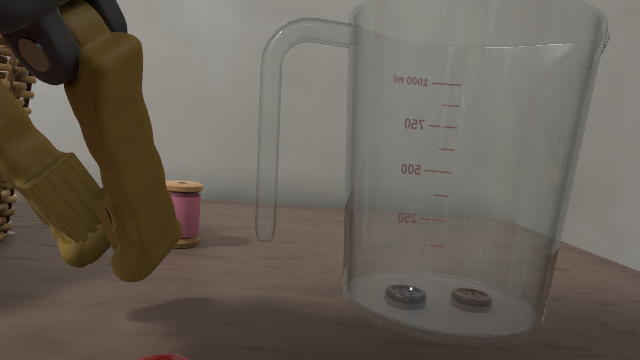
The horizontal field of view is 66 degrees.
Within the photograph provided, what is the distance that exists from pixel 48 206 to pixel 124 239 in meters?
0.035

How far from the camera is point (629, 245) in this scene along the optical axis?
2.060ft

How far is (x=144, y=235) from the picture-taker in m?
0.170

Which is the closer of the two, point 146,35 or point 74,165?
point 74,165

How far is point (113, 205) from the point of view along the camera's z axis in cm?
15.9

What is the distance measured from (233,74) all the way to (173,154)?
0.113 meters

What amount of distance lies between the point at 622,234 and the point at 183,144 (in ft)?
1.824

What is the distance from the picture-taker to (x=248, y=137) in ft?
1.836

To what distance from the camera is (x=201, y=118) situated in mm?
552

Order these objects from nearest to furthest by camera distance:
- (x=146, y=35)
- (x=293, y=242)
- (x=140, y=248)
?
1. (x=140, y=248)
2. (x=293, y=242)
3. (x=146, y=35)

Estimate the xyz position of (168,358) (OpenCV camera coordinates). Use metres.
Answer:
(-0.053, 0.062, 0.171)

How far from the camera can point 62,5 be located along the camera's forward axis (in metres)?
0.124

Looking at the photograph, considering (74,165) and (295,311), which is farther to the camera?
(295,311)

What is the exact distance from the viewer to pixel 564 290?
12.10 inches

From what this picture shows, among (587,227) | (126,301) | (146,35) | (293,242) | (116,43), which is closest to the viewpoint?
(116,43)

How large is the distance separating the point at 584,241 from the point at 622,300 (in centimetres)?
35.8

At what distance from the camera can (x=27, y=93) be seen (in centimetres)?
29.7

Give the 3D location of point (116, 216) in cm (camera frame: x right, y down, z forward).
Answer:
(-6.8, 1.2, 16.4)

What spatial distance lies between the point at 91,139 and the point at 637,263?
0.694 metres

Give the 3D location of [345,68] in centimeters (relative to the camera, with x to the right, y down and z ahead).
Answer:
(2.9, -12.8, 56.3)

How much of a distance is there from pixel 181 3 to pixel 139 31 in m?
0.055

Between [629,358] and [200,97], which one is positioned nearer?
[629,358]

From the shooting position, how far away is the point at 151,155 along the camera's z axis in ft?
0.526
